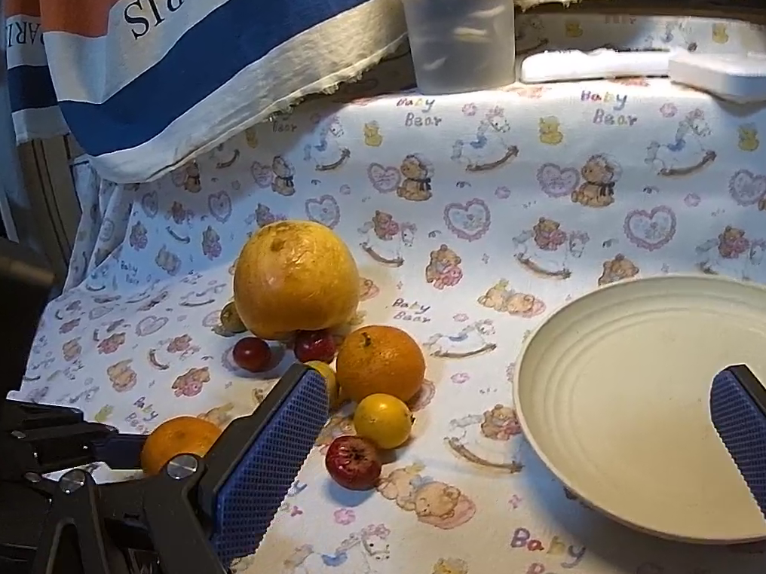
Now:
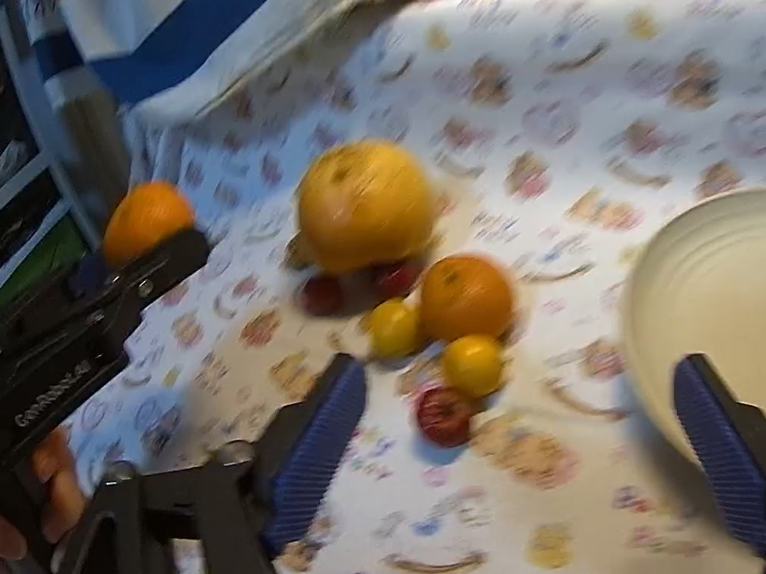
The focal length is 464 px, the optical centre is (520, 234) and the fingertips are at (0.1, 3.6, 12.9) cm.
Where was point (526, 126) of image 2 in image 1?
[445, 221]
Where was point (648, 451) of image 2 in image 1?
[540, 499]
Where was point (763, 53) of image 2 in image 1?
[658, 155]
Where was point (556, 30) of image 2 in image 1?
[477, 133]
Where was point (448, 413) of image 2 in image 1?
[358, 457]
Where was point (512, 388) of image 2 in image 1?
[417, 444]
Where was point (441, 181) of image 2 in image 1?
[366, 267]
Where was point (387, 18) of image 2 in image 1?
[330, 113]
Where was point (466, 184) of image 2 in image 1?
[388, 272]
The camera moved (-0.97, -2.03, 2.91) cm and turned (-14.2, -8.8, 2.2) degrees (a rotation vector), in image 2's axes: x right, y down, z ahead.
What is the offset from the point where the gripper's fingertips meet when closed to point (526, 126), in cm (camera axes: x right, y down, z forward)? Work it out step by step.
In image 1: (445, 221)
Lens distortion: too large to triangulate
Depth ≈ 30.6 cm
Right of the camera ≈ 0.4 cm
Down from the camera ≈ -7.3 cm
From the fingertips = (right, down, depth) − fingertips = (0.4, -7.3, 30.6) − (0.1, 3.6, 12.9) = (0.3, -10.9, 17.7) cm
Would closing now pinch that exact spot? no
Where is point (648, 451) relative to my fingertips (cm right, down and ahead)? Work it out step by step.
In image 1: (540, 499)
Lens distortion: too large to triangulate
Depth ≈ 16.8 cm
Right of the camera ≈ 5.2 cm
Down from the camera ≈ 8.8 cm
From the fingertips = (right, down, depth) − fingertips = (5.2, 8.8, 16.8) − (0.1, 3.6, 12.9) = (5.1, 5.2, 3.9) cm
Would closing now pinch that exact spot? no
